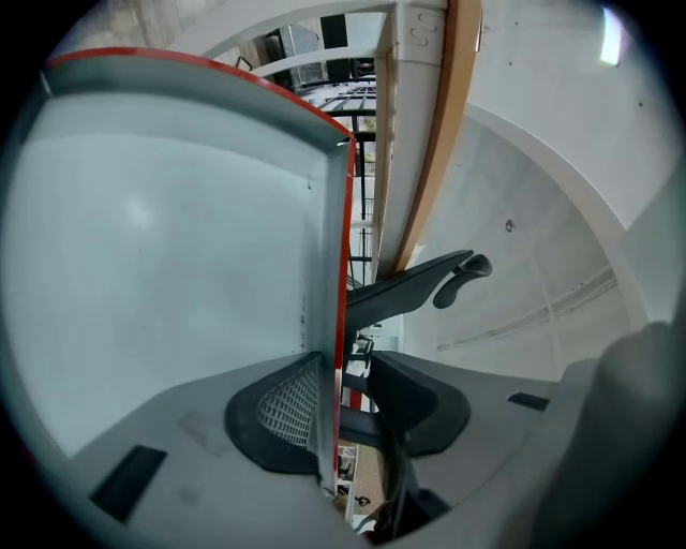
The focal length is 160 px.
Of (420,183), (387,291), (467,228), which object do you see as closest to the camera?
(420,183)

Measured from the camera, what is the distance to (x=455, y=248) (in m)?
4.41

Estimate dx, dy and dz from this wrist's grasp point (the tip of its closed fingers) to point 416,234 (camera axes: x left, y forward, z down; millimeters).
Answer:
(-138, 206, -134)

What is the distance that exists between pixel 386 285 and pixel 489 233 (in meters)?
4.07

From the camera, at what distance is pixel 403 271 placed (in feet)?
1.42

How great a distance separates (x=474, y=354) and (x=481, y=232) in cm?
293.8

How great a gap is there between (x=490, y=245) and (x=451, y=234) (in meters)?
1.78

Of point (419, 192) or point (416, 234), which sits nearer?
point (419, 192)

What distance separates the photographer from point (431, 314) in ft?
17.83

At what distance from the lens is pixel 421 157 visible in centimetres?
18.9

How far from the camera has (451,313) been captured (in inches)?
172.08

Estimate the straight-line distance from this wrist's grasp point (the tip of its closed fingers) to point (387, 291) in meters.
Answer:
0.33

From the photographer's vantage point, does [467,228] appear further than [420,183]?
Yes

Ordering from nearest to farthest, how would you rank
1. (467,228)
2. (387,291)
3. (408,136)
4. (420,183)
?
(408,136) < (420,183) < (387,291) < (467,228)

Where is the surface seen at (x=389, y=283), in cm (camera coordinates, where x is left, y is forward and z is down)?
(-11.6, 42.2, 2.8)

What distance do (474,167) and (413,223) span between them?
485.8 cm

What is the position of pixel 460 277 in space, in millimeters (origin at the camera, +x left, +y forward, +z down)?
(-410, 513, 15)

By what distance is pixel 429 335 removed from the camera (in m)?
5.10

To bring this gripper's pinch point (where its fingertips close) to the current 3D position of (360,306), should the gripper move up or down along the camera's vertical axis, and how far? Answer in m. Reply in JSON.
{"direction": "down", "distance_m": 0.037}

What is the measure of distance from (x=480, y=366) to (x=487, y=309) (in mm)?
1311

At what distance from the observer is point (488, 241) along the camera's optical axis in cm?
294.1

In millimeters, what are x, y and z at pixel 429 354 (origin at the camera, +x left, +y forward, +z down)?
(-2768, 4731, 2709)

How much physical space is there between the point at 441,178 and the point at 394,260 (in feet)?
0.83

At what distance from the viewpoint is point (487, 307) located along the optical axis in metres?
2.92

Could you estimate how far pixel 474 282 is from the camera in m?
3.46

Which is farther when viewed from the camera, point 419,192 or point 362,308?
point 362,308
